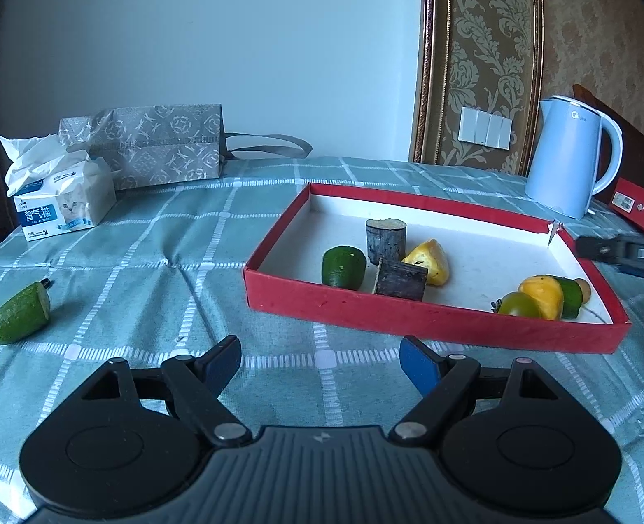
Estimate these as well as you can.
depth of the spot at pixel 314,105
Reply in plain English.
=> Somewhere near 655 mm.
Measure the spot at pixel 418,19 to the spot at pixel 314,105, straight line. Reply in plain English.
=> Around 337 mm.
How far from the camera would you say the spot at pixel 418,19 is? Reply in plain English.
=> 523 mm from the camera.
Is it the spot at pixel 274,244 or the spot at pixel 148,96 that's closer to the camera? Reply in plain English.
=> The spot at pixel 274,244 is the nearer one.
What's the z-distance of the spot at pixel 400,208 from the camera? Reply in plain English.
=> Around 340 mm.
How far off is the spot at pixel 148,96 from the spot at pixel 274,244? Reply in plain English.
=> My estimate is 638 mm.
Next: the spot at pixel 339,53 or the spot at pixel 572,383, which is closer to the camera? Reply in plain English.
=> That would be the spot at pixel 572,383.
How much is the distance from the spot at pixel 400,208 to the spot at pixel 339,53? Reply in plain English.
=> Close to 493 mm.
